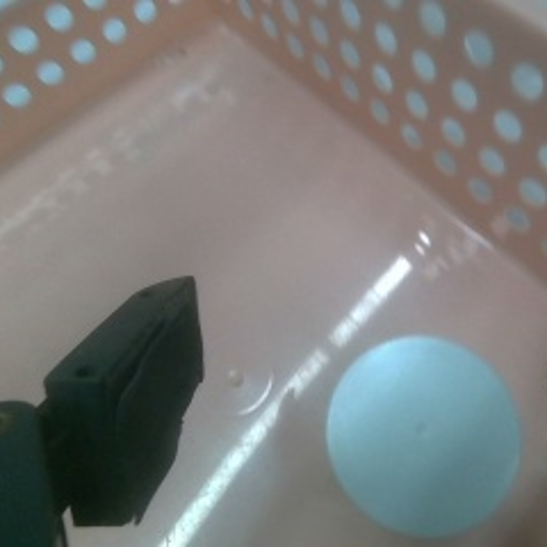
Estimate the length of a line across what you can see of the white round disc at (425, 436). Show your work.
Physical size: about 4.0 cm
Endpoints: (327, 436), (520, 436)
Size in pixels = 520 - 327 = 193 px
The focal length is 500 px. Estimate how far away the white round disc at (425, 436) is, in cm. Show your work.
Distance = focal length * physical size / size in pixels = 500 * 4.0 / 193 = 10.4 cm
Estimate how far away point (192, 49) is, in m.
0.214
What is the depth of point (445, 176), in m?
0.168
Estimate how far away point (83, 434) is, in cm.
6.5
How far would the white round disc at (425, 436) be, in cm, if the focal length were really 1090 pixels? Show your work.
Distance = focal length * physical size / size in pixels = 1090 * 4.0 / 193 = 22.6 cm
